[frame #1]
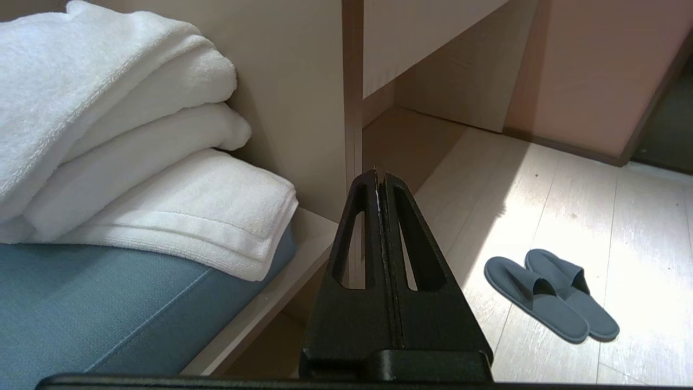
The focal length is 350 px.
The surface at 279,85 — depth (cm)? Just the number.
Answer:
40.6
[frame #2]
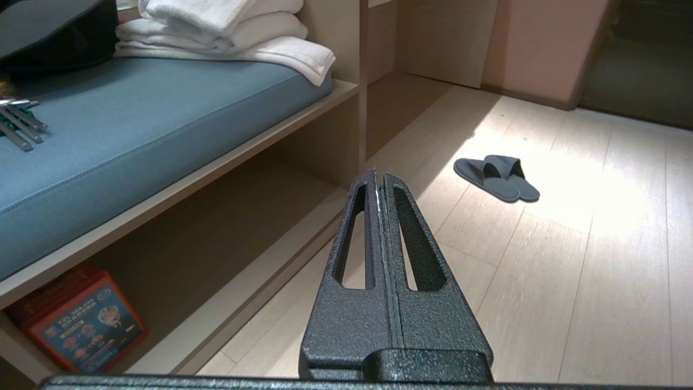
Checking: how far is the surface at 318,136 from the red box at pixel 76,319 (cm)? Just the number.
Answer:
73.0
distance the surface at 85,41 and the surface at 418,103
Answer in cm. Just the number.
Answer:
140.7
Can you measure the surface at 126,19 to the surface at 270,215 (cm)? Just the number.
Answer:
59.3
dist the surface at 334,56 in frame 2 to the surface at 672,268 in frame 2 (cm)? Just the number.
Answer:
107.5
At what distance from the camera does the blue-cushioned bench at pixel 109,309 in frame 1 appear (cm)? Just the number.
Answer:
28.3
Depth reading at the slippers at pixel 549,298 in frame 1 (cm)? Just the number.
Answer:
86.6
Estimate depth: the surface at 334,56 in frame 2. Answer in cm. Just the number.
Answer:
81.1
